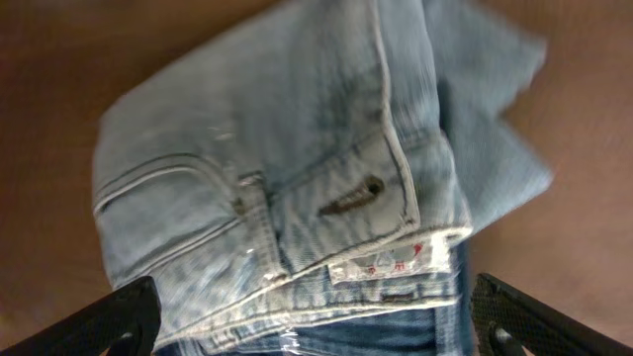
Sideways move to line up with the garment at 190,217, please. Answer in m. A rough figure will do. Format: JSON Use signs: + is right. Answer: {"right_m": -0.07}
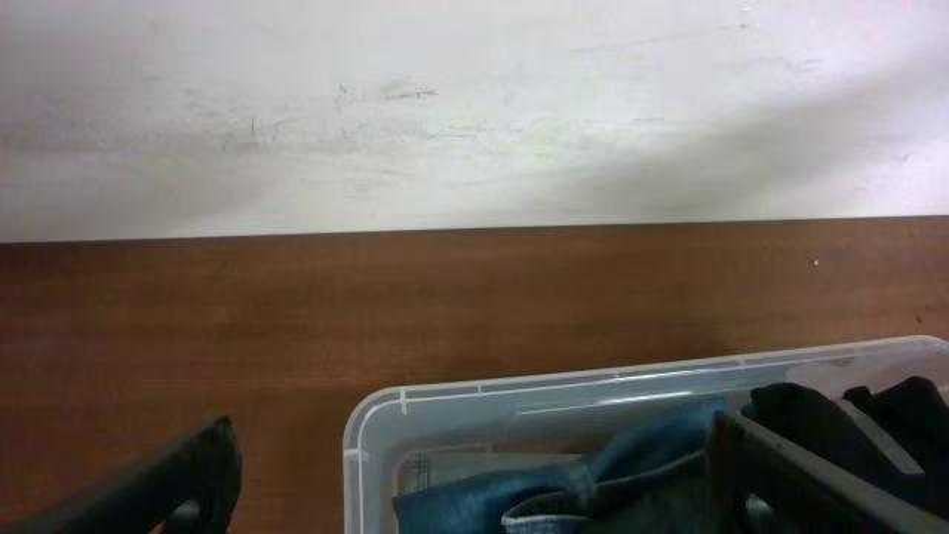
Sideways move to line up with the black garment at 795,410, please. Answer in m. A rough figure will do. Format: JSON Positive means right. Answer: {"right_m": 0.20}
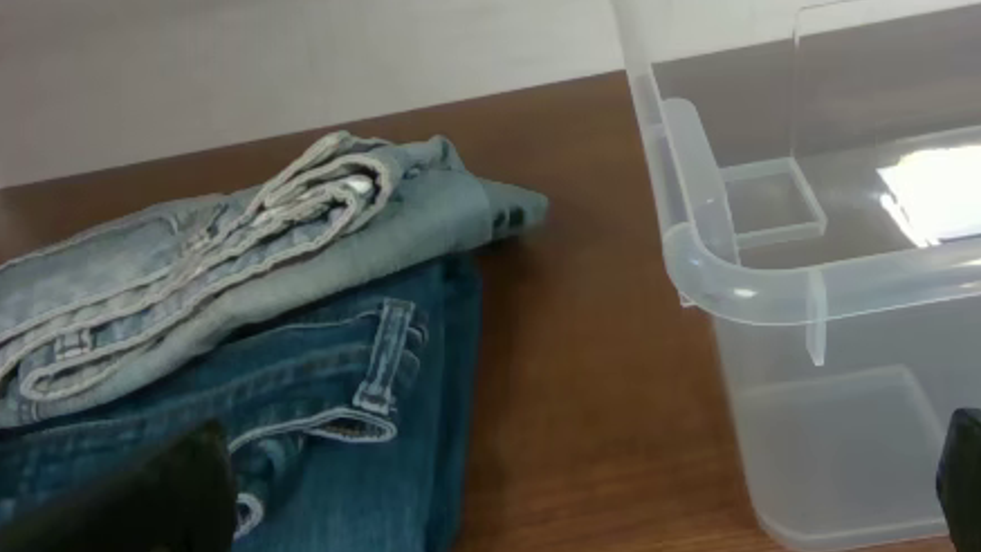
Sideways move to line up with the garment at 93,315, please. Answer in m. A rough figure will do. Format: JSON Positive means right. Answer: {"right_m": -0.22}
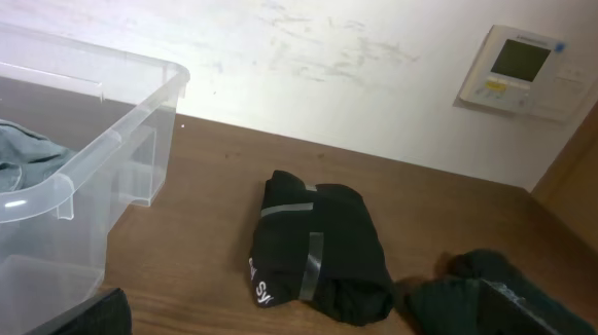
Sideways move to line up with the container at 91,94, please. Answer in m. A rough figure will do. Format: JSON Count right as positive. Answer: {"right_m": -0.23}
